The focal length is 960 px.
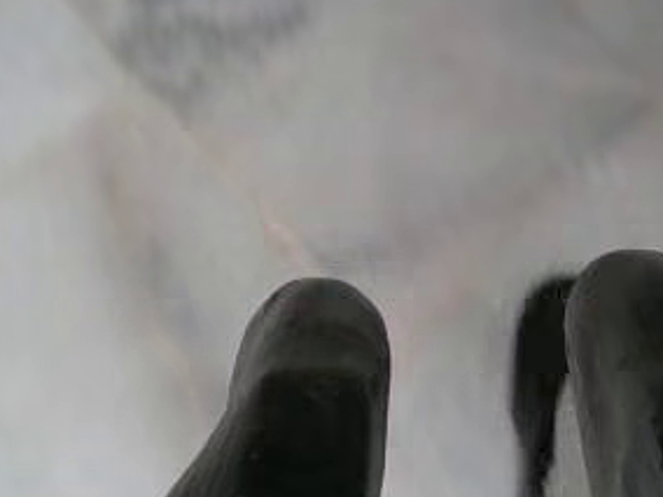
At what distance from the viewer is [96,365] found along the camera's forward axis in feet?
2.193

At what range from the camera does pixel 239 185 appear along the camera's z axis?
65.9 centimetres

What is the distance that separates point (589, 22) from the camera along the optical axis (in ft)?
2.082

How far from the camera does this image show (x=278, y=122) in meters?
0.657

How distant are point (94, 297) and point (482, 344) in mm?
267

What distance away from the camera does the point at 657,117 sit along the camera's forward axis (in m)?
0.626

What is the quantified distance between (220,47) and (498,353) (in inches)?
11.10

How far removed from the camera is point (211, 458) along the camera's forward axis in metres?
0.071

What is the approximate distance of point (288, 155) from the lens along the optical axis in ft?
2.150

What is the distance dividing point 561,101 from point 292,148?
7.28 inches

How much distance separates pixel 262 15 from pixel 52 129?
0.165 m

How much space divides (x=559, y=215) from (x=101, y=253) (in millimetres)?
313

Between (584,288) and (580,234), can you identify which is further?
(580,234)

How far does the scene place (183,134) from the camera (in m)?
0.666

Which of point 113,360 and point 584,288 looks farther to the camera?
point 113,360

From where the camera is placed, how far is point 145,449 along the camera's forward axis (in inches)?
26.07

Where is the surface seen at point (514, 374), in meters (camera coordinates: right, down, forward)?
(0.122, 0.084, 0.626)

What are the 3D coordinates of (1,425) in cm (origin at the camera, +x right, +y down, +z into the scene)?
(-22.6, 12.2, 67.6)

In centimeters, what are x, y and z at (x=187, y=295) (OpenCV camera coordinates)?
(-9.7, 3.2, 66.1)

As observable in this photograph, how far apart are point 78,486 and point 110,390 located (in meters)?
0.069
